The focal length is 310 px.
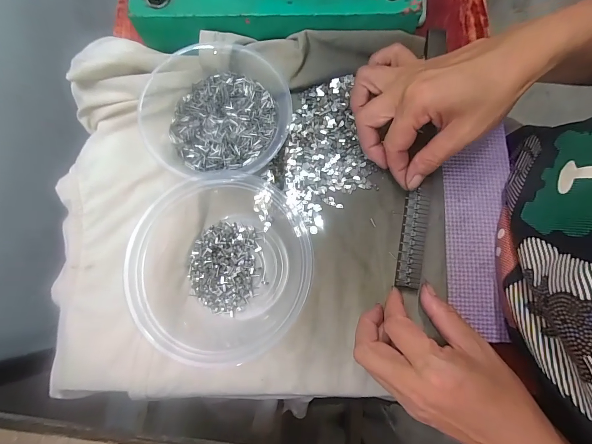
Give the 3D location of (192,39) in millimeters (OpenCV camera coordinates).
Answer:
(-99, -174, 293)

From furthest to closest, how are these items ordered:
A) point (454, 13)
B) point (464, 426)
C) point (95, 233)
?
point (454, 13)
point (95, 233)
point (464, 426)

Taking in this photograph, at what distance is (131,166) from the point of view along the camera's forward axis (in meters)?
0.29

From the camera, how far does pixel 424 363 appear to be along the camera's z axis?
7.61 inches

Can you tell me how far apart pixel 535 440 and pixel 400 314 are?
10.0 cm

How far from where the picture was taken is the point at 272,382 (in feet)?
0.83

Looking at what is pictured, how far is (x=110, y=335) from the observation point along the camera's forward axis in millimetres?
264

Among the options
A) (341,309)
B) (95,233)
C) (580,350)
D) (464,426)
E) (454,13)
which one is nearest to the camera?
(580,350)

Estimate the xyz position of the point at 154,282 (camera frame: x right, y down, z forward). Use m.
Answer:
(-0.123, 0.052, 0.266)

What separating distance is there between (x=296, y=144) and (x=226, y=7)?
0.13 m

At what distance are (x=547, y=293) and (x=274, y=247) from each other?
196mm

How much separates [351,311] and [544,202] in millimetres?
169

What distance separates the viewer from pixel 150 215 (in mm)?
234

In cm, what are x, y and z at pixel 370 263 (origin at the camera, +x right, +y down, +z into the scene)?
(6.5, 3.6, 26.6)

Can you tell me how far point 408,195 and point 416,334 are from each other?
0.12m

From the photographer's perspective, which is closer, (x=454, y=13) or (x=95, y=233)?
(x=95, y=233)

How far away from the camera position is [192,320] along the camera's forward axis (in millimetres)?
259

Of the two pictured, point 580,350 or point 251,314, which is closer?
point 580,350

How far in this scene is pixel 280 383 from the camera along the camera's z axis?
0.25m

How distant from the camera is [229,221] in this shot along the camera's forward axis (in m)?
0.28

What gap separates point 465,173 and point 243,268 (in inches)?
8.70

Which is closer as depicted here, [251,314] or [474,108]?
[474,108]

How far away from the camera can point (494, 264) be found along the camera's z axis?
0.26 m
